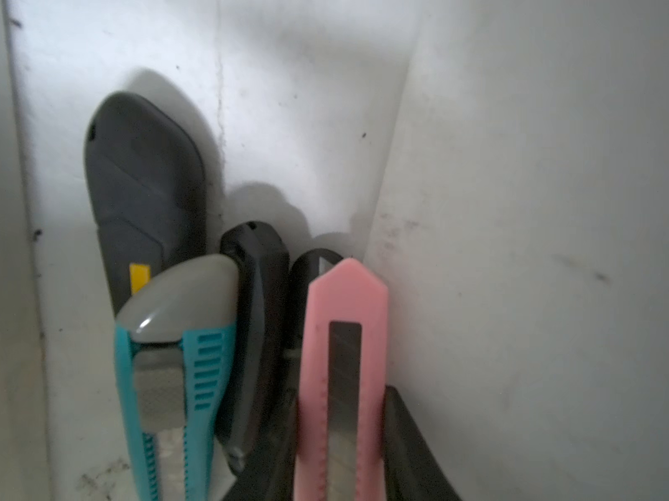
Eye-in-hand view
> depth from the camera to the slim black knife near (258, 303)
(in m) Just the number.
0.089
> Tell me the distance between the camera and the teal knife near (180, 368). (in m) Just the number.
0.083
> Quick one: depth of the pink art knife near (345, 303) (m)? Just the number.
0.081
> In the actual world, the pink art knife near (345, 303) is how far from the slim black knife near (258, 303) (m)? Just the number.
0.028
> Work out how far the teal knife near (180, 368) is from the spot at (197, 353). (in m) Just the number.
0.006
